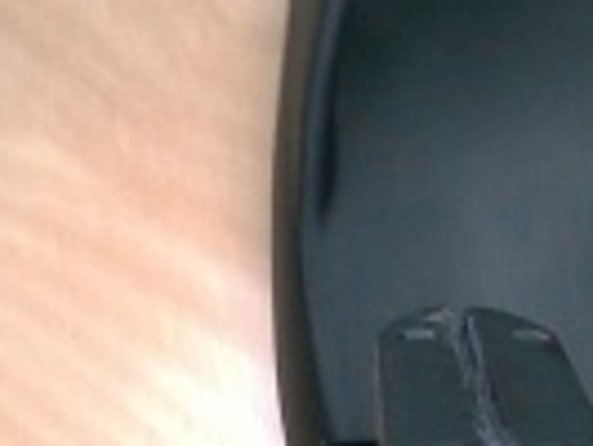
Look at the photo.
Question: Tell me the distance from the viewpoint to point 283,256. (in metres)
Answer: The depth is 0.172 m.

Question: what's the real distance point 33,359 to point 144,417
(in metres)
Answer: It's about 0.027 m.

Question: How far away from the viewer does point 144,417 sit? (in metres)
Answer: About 0.173 m from the camera.

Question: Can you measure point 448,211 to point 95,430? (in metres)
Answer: Approximately 0.073 m.

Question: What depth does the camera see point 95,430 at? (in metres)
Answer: Around 0.174 m.

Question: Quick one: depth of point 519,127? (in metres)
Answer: Point 519,127 sits about 0.174 m away.

